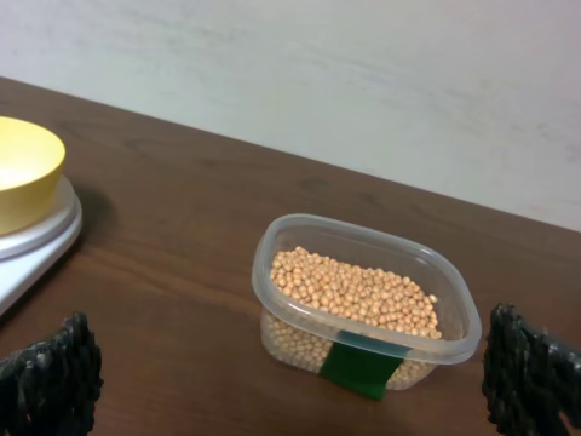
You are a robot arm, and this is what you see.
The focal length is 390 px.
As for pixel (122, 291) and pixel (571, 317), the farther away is pixel (571, 317).
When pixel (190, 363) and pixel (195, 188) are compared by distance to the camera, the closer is pixel (190, 363).
